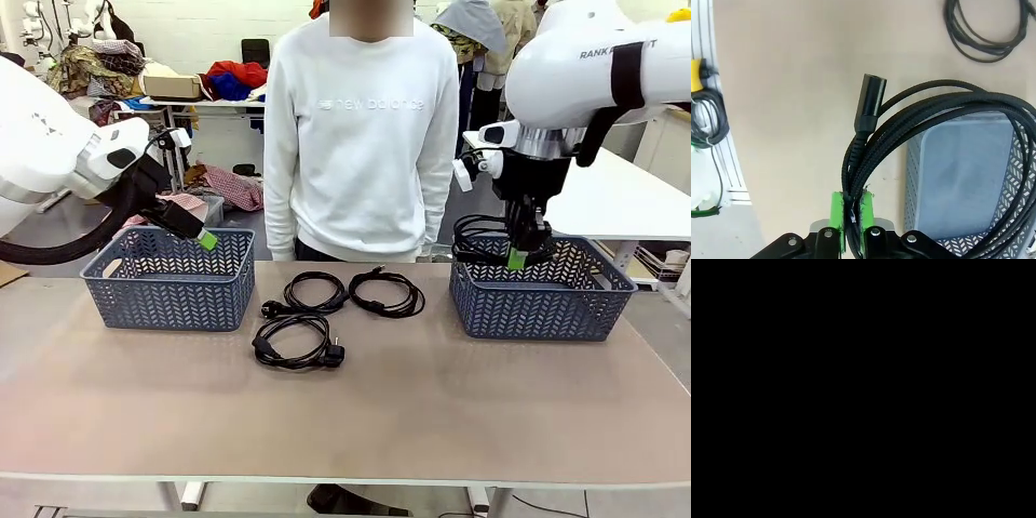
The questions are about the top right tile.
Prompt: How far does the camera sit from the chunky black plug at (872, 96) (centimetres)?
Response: 12.3 cm

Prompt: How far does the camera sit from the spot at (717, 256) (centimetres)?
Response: 166.9 cm

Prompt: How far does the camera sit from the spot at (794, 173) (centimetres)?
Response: 39.6 cm

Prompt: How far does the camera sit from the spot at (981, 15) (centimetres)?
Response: 31.4 cm

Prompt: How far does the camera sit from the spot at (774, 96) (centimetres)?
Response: 35.2 cm

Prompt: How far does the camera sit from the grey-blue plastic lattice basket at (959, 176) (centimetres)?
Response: 39.7 cm

